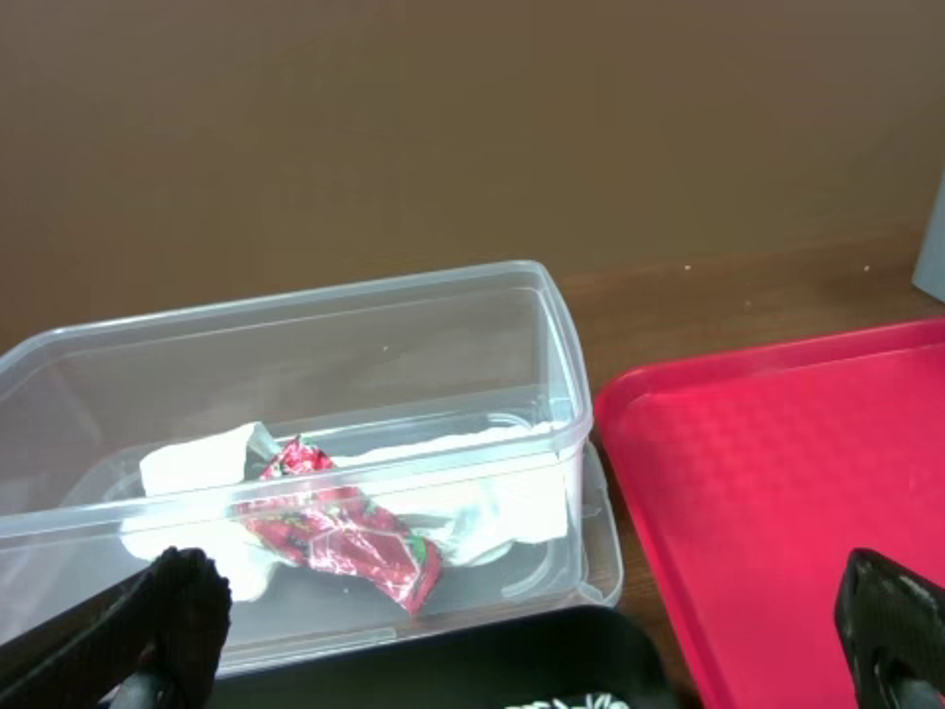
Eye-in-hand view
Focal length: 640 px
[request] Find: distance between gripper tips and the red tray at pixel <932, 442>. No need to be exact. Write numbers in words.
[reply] thirty-four centimetres
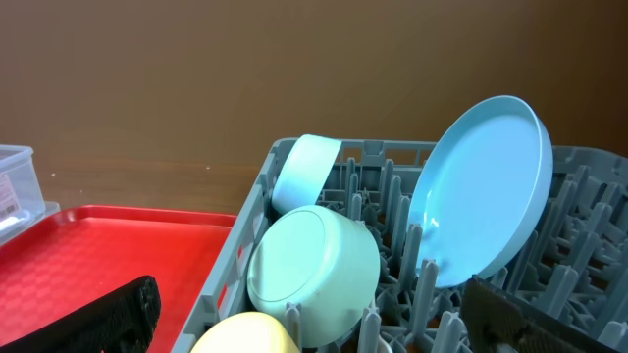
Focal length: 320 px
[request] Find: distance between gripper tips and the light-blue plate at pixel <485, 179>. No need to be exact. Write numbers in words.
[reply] twenty-six centimetres
